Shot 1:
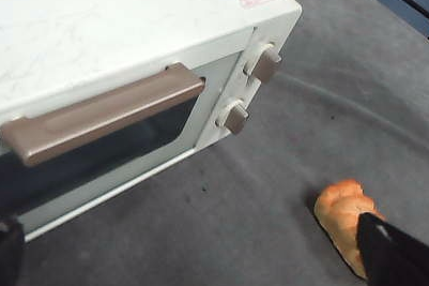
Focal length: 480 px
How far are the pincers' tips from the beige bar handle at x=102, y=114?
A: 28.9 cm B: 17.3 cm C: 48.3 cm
B: 17.3 cm
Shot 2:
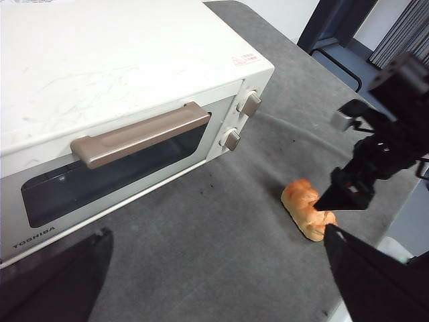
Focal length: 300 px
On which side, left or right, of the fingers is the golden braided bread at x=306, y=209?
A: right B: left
A: right
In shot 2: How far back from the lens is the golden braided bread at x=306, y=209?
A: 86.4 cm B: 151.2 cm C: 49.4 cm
C: 49.4 cm
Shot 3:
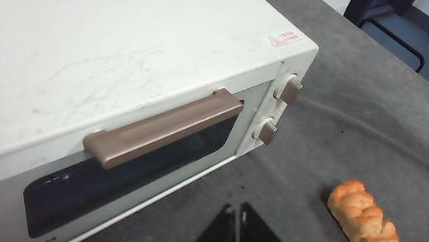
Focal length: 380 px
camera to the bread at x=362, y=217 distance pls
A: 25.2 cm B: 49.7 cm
B: 49.7 cm
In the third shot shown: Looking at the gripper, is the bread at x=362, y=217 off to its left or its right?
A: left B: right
B: right
